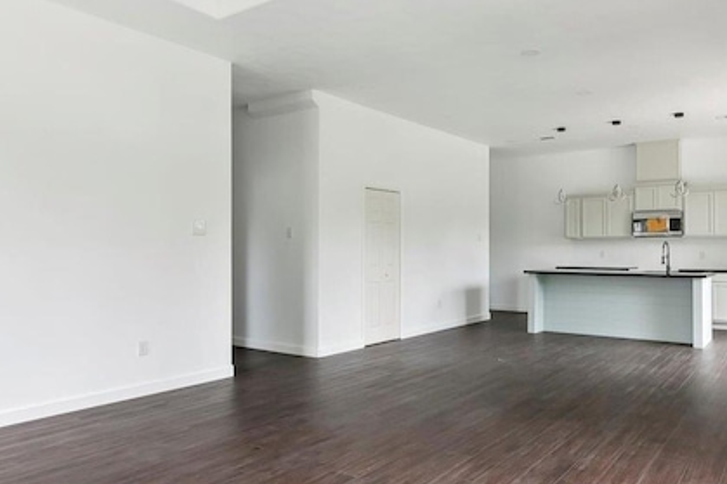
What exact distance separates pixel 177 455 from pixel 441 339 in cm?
468

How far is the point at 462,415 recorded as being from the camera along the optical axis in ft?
13.8

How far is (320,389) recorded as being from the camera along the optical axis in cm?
508

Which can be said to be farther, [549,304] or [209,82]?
[549,304]

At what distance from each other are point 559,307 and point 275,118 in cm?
456

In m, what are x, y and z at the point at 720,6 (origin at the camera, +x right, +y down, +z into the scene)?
(2.57, -1.70, 3.95)

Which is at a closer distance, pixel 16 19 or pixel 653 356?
pixel 16 19

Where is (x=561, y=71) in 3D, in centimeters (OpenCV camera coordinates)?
(198, -169, 561)

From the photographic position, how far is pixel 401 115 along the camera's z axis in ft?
25.0

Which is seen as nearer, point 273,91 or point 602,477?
point 602,477

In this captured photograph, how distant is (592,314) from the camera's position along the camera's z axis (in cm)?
758

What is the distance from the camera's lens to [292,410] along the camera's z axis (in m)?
4.44

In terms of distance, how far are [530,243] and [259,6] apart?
764 cm

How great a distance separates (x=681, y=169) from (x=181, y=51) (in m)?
7.55

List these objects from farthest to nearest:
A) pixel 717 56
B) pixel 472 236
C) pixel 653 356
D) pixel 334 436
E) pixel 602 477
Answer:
pixel 472 236 → pixel 653 356 → pixel 717 56 → pixel 334 436 → pixel 602 477

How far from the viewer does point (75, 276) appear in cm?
454

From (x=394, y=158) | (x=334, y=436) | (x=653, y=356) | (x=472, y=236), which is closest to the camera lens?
(x=334, y=436)

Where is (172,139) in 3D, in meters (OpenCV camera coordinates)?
(-1.63, -0.89, 5.22)

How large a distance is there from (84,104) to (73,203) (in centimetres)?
76

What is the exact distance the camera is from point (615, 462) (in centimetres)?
318

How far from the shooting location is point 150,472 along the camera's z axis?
130 inches

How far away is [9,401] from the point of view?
420 centimetres

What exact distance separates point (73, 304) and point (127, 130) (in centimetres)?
143
